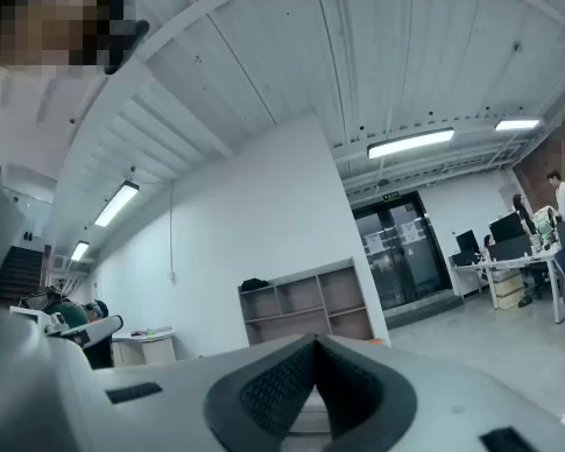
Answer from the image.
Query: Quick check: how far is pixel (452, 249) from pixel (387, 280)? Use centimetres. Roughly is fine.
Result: Between pixel (452, 249) and pixel (387, 280), the distance is 164 centimetres.
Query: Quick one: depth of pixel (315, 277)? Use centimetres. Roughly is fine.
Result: Pixel (315, 277) has a depth from the camera of 122 centimetres.
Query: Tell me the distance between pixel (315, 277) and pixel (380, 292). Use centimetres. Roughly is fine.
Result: As the crow flies, pixel (315, 277) to pixel (380, 292) is 291 centimetres.
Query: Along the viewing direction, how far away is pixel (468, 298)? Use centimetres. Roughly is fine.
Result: In this image, the depth of pixel (468, 298) is roughly 223 centimetres.
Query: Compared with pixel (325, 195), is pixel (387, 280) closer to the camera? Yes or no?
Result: No.
